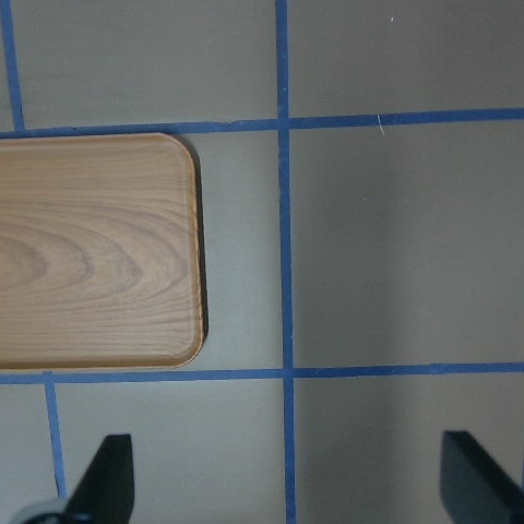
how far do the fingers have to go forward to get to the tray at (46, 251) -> Around 33.2 cm
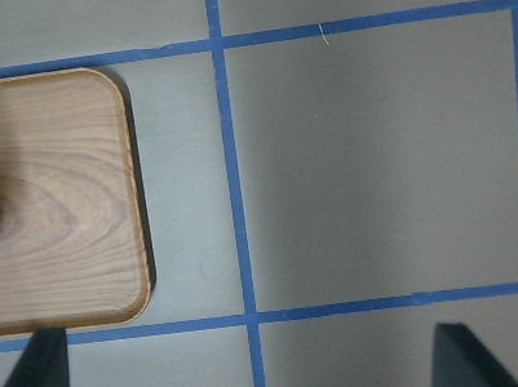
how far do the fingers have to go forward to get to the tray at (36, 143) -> Around 35.2 cm
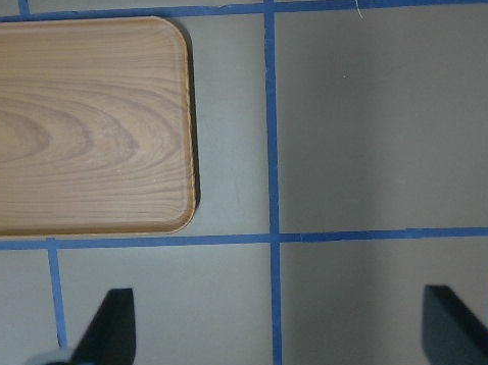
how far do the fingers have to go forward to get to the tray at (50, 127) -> Around 33.4 cm
